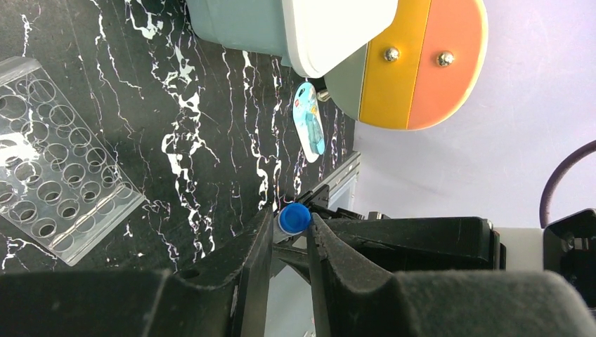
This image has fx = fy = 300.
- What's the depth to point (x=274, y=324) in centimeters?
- Looks like 64.2cm.
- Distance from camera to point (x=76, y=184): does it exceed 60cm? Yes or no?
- No.
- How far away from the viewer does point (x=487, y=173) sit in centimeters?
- It's 68.9cm away.
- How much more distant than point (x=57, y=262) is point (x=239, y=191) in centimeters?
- Close to 18.8cm.
